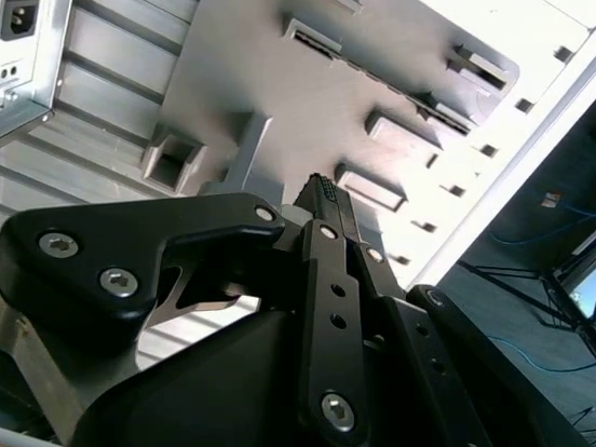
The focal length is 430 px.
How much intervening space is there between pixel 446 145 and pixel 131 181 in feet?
0.84

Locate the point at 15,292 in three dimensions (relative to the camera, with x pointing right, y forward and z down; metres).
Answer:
(-0.049, 0.073, 0.012)

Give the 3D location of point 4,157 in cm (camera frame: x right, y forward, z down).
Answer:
(-24.4, 35.0, -5.5)

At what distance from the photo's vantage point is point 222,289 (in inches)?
4.40

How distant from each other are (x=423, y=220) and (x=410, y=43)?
0.15 metres

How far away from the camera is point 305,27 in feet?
0.87

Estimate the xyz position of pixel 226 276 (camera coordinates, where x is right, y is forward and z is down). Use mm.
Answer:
(-19, 112, 14)

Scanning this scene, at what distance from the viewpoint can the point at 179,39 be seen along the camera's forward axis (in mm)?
300

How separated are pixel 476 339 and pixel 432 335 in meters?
0.02

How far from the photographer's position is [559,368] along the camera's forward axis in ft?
5.51

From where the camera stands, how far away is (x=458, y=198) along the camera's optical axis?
35.7cm

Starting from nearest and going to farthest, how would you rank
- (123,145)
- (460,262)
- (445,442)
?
(445,442)
(123,145)
(460,262)

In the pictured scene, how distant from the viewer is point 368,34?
289 millimetres

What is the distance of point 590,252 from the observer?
1.20m

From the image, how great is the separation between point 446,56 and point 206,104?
0.566ft

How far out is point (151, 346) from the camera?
46.0cm

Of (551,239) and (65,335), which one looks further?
(551,239)

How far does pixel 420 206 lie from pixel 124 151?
0.807ft

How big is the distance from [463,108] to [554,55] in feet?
0.22

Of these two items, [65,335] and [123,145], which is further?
[123,145]

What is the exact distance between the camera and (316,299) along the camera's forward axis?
0.09 meters

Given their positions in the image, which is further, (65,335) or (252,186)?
(252,186)

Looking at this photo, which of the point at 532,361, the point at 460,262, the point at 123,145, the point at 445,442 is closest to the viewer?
the point at 445,442
